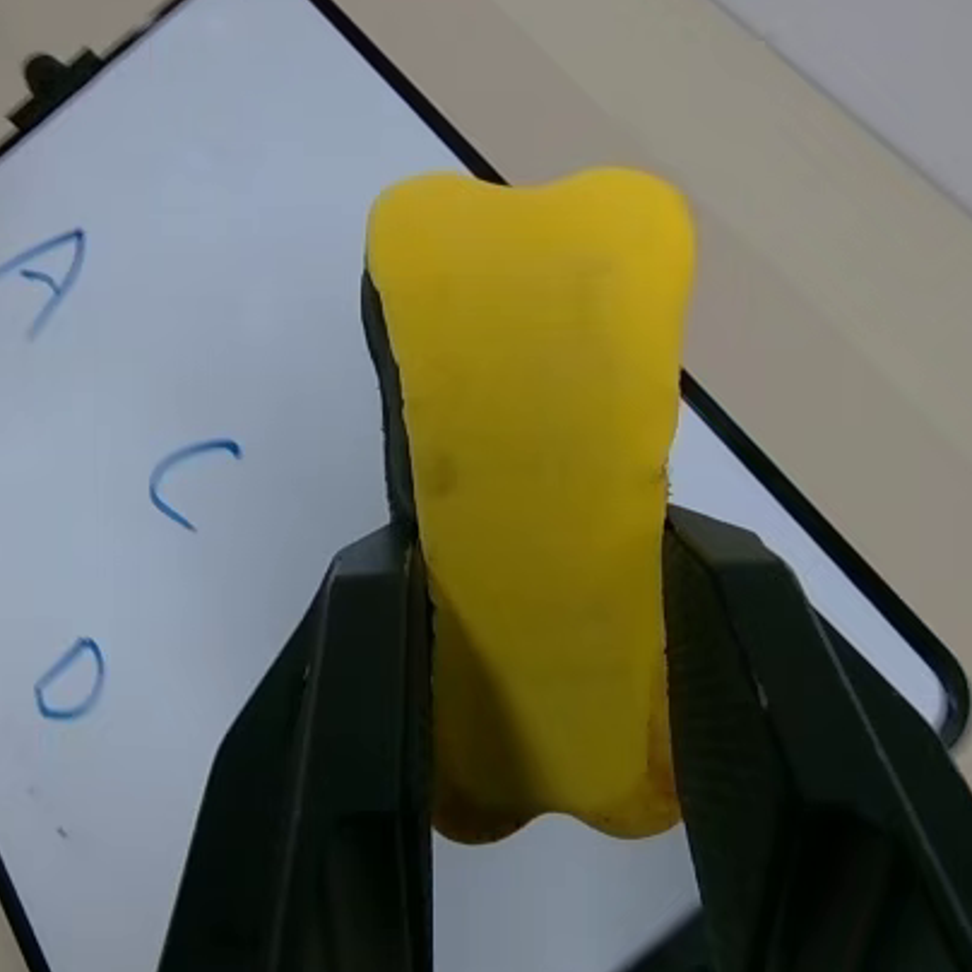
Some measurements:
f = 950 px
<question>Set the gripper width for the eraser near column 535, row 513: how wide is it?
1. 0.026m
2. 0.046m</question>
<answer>1</answer>
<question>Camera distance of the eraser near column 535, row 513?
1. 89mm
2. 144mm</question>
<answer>1</answer>
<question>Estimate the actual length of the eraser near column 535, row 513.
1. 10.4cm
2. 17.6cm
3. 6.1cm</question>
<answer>3</answer>
